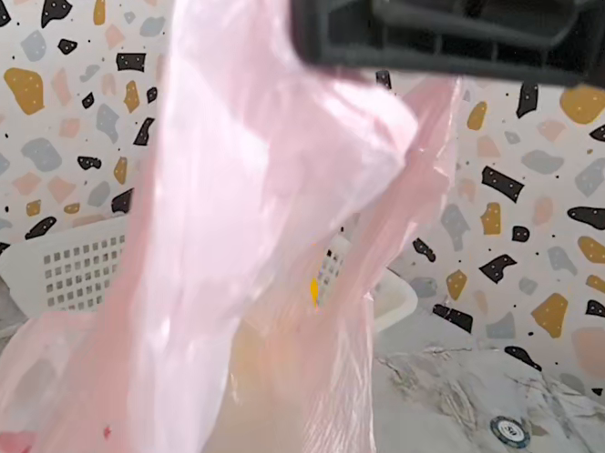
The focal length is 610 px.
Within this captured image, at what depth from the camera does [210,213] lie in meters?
0.091

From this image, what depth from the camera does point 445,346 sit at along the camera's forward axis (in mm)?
763

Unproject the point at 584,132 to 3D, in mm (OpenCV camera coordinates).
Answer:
(326, -102, 742)

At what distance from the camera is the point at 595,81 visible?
133mm

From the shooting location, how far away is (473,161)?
0.811m

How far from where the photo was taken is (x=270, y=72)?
0.088m

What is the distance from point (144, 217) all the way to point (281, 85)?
0.027 meters

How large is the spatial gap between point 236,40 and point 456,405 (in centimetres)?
65.2

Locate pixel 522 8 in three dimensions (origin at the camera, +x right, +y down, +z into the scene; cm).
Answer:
(4.2, -3.9, 12.1)

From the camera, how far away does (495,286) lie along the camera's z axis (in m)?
0.834

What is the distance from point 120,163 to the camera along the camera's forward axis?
844mm

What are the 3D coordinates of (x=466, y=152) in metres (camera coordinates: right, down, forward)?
(0.208, -0.089, 0.812)

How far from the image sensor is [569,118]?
746mm

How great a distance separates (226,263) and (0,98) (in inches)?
25.72

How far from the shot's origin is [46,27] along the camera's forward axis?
2.177 feet
